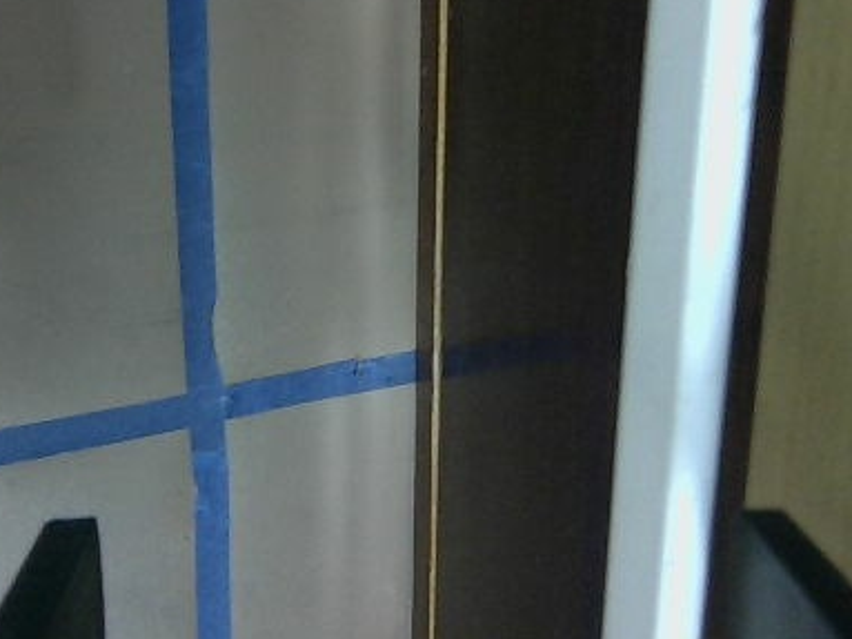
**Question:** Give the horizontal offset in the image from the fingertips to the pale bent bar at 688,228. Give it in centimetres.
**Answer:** Roughly 3.4 cm right.

